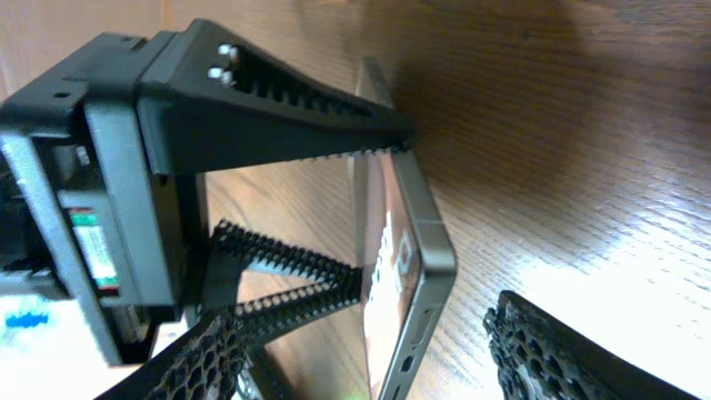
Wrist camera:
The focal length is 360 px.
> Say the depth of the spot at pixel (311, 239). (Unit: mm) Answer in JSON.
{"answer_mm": 312}
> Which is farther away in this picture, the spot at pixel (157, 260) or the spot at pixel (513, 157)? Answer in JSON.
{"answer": "spot at pixel (513, 157)"}
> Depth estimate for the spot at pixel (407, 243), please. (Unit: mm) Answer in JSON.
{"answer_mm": 90}
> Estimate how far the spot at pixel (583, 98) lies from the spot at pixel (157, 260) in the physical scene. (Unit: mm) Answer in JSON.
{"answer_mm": 154}
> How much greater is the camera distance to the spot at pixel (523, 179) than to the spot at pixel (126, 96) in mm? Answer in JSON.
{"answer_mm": 86}
